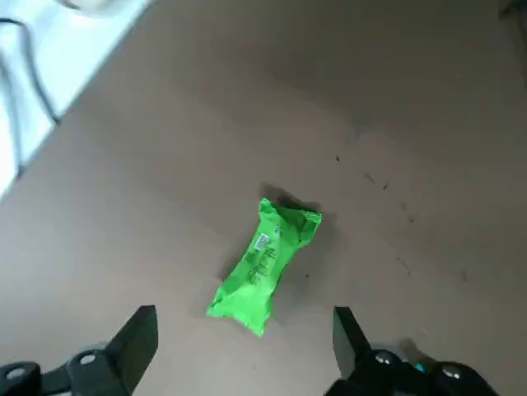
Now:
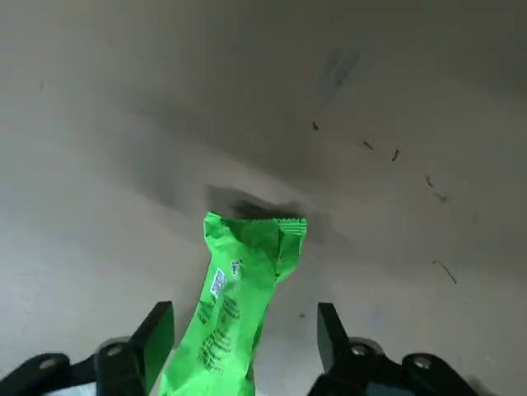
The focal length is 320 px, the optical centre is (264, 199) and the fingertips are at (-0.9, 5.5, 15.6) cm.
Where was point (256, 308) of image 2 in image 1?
[285, 256]
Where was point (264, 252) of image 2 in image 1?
[294, 226]
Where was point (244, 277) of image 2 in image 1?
[281, 237]
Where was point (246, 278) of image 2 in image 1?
[283, 237]
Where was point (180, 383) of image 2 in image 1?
[231, 291]
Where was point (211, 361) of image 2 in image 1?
[254, 280]
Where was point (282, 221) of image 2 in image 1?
[306, 212]
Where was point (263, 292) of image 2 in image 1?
[291, 247]
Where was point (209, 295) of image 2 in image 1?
[253, 249]
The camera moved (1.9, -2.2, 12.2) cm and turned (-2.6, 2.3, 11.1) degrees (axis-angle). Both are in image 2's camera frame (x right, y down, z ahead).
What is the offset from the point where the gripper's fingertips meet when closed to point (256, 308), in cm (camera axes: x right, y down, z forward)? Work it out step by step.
In image 1: (285, 256)
Lens distortion: small
With the camera's turn undone = (285, 256) rotated by (2.6, -2.3, -11.1) degrees = (281, 237)
Shift in y = 237 - 308 = -71 px
Pixels from centre = 237 - 199 = 38 px
Depth = (focal length · move down - pixels from centre · move ahead) / shift = (320 · (-2.2) - 38 · 12.2) / (-71) = (-704 - 463.6) / (-71) = -1167.6 / (-71) = 16.4 cm
Right of the camera = (x - centre x) · depth / focal length = (256 - 264) · 16.4 / 320 = -0.4 cm
Down from the camera = (y - centre y) · depth / focal length = (308 - 199) · 16.4 / 320 = 5.6 cm
Offset = (right, down, depth) - fingertips = (-0.4, 5.6, 16.4) - (-0.9, 5.5, 15.6) = (0.5, 0.1, 0.8) cm
Between the fingers? maybe
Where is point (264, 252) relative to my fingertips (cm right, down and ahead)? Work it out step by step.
In image 1: (294, 226)
Lens distortion: small
With the camera's turn undone = (294, 226) rotated by (2.6, -2.3, -11.1) degrees = (284, 206)
Shift in y = 206 - 252 = -46 px
Pixels from centre = 206 - 199 = 7 px
Depth = (focal length · move down - pixels from centre · move ahead) / shift = (320 · (-2.2) - 7 · 12.2) / (-46) = (-704 - 85.4) / (-46) = -789.4 / (-46) = 17.2 cm
Right of the camera = (x - centre x) · depth / focal length = (264 - 264) · 17.2 / 320 = 0.0 cm
Down from the camera = (y - centre y) · depth / focal length = (252 - 199) · 17.2 / 320 = 2.8 cm
Offset = (right, down, depth) - fingertips = (0.0, 2.8, 17.2) - (-0.9, 5.5, 15.6) = (0.9, -2.7, 1.6) cm
Between the fingers? no
